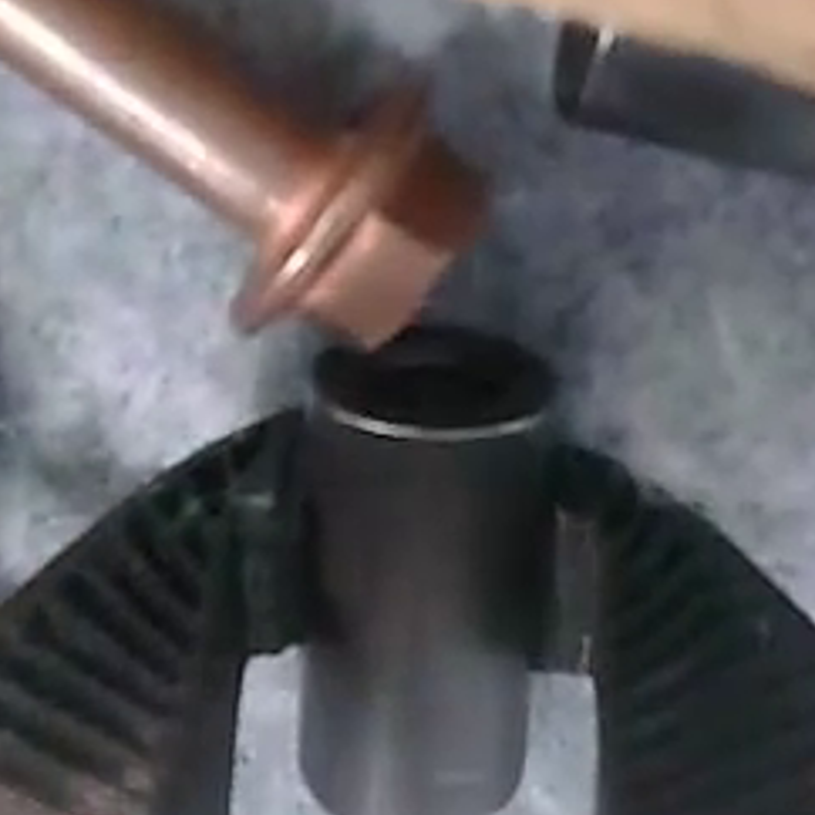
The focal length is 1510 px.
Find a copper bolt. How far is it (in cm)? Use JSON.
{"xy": [42, 31], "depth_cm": 9.2}
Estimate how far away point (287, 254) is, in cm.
9.3
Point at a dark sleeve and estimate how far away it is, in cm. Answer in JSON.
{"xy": [415, 628], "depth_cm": 10.8}
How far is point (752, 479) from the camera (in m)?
0.113
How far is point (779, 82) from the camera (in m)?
0.088
